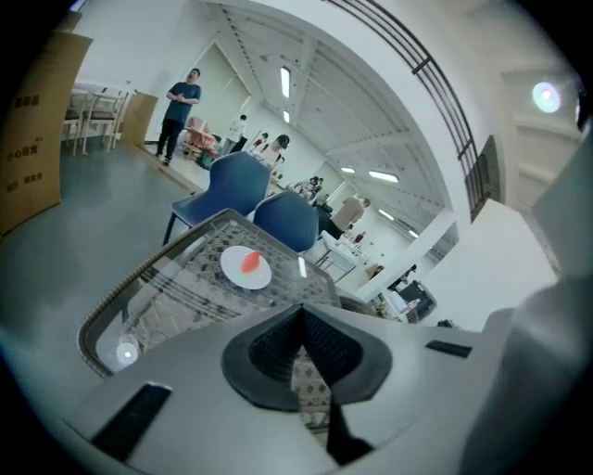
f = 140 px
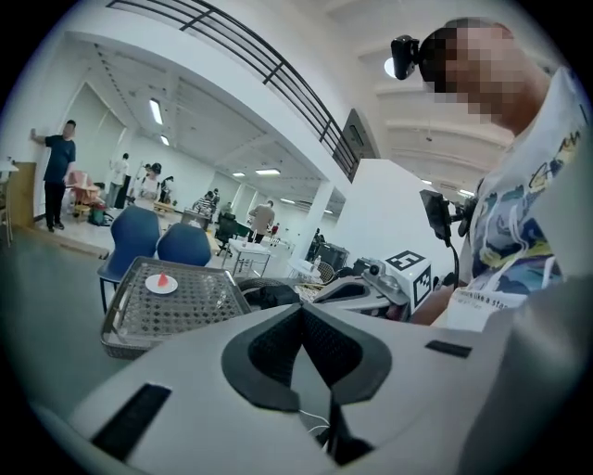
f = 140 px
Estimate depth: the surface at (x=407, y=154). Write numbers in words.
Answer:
four hundred eighty-two centimetres
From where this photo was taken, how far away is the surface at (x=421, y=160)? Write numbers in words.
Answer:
four hundred sixty-five centimetres
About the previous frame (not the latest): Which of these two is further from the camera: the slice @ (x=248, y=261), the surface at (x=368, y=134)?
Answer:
the surface at (x=368, y=134)
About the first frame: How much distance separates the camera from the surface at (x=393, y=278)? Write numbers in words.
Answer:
two hundred nineteen centimetres
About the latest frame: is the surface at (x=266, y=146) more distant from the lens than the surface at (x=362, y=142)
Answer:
no
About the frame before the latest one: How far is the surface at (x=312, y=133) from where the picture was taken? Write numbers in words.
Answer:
four hundred fifty-nine centimetres
